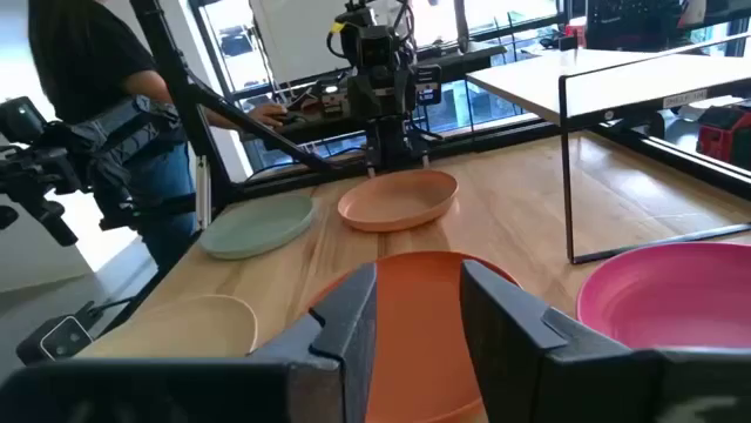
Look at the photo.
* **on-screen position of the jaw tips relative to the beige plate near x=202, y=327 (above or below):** above
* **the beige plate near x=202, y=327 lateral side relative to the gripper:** left
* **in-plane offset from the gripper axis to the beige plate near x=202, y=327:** left by 8.2 in, then down by 8.2 in
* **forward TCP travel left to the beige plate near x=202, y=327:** 9.8 in
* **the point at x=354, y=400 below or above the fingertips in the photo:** below
